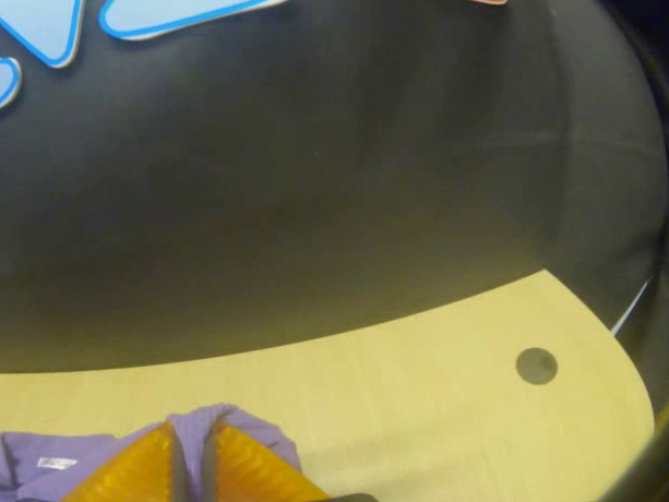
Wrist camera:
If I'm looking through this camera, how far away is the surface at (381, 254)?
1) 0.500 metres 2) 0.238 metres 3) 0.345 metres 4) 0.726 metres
3
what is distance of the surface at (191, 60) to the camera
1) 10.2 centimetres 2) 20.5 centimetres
2
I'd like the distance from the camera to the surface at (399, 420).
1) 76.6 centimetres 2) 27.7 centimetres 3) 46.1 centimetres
2
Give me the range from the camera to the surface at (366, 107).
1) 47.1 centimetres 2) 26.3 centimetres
2
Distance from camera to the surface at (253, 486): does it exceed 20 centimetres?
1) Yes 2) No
2
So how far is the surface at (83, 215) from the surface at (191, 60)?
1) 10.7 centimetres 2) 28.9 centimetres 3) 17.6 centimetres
3
